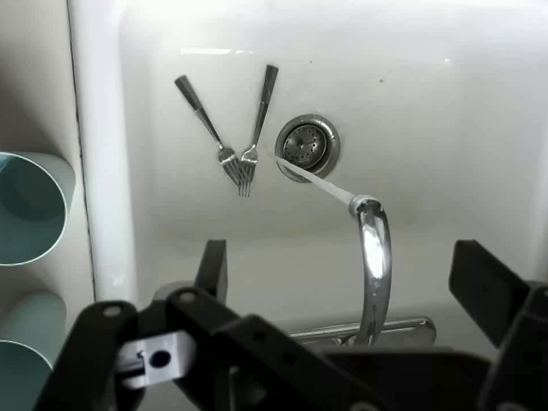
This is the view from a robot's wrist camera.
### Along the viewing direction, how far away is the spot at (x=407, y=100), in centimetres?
72.1 cm

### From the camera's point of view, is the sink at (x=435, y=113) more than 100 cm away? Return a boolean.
false

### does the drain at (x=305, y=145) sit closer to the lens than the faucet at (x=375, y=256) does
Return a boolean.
false

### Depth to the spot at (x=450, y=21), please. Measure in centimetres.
66.7 cm

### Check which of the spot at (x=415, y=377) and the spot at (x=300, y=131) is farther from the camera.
the spot at (x=300, y=131)

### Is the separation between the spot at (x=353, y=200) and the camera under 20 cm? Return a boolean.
false

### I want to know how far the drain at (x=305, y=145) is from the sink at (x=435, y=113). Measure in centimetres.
23.5 cm

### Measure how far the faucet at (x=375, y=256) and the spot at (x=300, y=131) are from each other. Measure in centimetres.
36.9 cm

